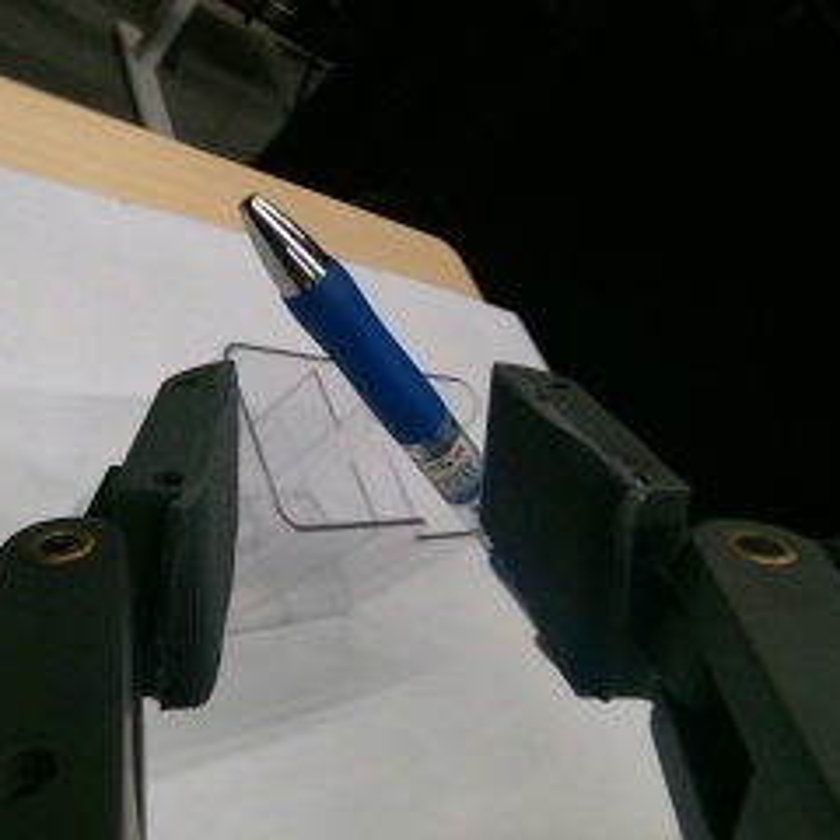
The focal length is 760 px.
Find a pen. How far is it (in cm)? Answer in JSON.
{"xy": [323, 299], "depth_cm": 12.8}
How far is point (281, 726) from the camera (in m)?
0.29
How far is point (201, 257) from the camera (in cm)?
41.7
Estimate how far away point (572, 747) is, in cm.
39.8
